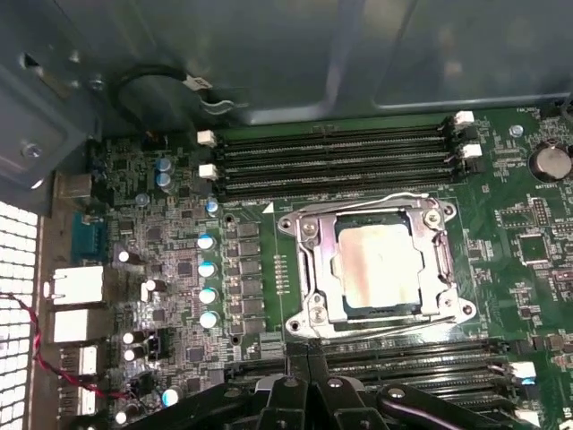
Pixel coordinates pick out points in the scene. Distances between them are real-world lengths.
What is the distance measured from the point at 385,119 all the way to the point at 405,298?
0.352ft

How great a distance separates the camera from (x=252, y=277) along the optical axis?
7.57 inches

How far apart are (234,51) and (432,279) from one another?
0.15m

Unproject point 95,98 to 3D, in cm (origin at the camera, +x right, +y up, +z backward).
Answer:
(-9.1, 5.7, -16.9)

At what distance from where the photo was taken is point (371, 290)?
0.19m

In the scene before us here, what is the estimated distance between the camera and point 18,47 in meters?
0.12

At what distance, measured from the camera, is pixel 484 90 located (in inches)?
8.04

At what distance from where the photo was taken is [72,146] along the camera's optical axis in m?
0.16

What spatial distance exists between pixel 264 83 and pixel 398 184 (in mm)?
95

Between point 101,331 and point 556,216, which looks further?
point 556,216

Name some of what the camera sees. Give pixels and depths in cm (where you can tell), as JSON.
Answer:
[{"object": "thin wire lever", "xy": [394, 194]}, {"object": "cpu cover", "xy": [310, 269], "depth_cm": 19.2}]

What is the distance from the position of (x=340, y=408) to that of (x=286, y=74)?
0.15 meters

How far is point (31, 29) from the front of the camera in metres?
0.12

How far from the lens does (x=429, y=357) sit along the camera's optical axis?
7.25 inches

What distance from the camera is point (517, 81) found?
0.652ft

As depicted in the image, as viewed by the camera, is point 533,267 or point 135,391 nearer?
point 135,391

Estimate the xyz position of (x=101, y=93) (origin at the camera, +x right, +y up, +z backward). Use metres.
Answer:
(-0.087, 0.059, -0.167)

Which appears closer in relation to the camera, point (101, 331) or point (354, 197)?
point (101, 331)
